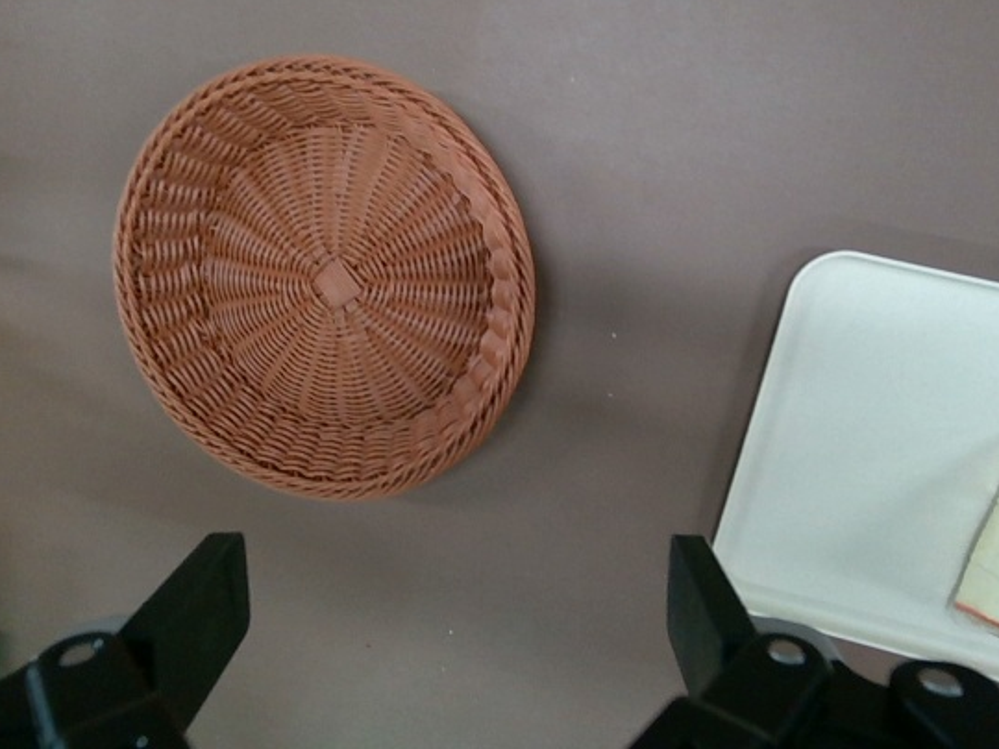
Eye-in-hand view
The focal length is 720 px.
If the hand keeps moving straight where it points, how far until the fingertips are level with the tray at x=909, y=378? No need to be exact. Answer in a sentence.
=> Along the gripper's pointing direction, the tray at x=909, y=378 lies ahead of the fingertips by 30 cm.
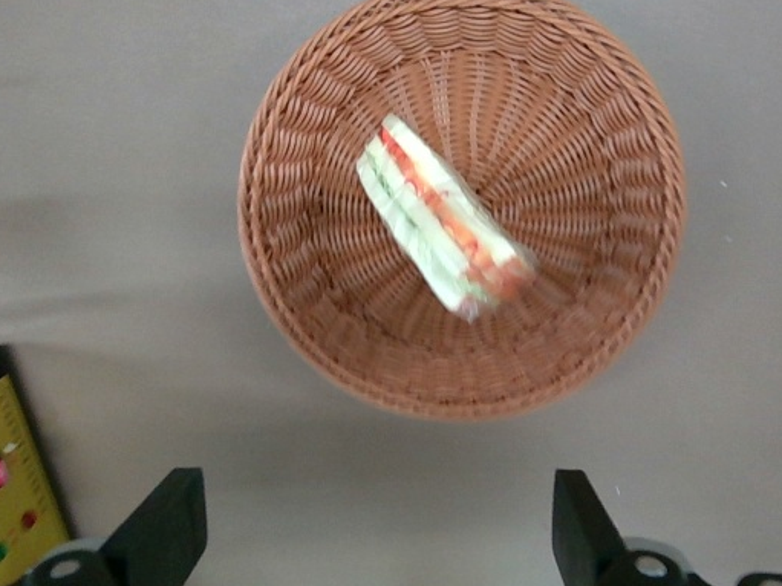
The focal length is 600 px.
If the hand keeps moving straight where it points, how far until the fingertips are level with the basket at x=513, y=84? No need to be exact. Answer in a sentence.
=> Along the gripper's pointing direction, the basket at x=513, y=84 lies ahead of the fingertips by 27 cm.
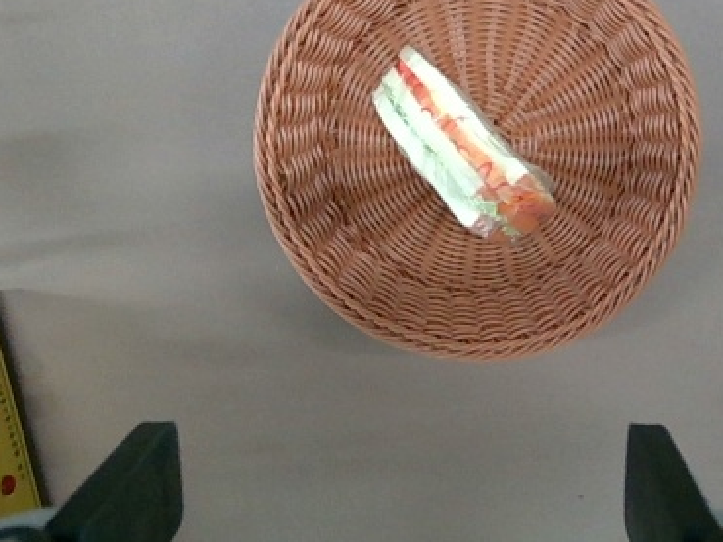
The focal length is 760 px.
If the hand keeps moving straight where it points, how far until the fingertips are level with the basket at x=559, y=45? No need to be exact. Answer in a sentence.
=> Along the gripper's pointing direction, the basket at x=559, y=45 lies ahead of the fingertips by 38 cm.
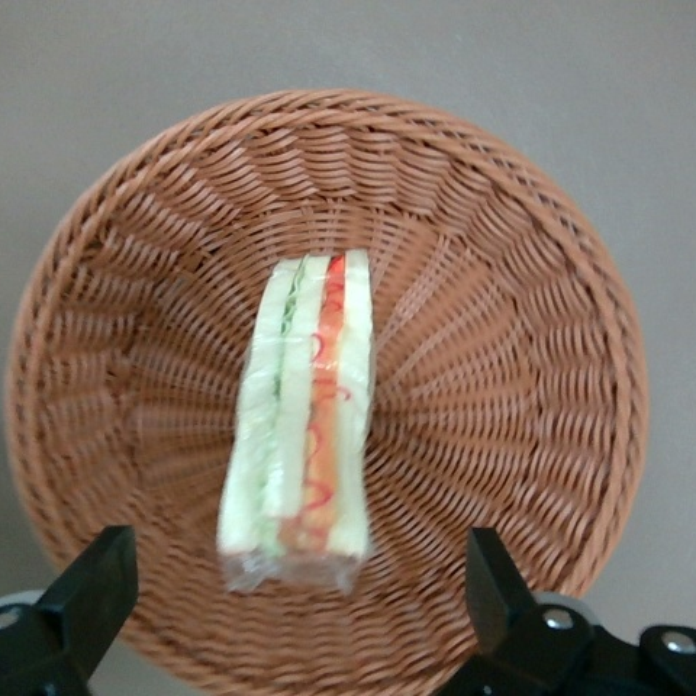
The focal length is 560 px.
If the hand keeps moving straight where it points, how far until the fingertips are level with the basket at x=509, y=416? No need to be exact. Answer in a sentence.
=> Along the gripper's pointing direction, the basket at x=509, y=416 lies ahead of the fingertips by 13 cm.
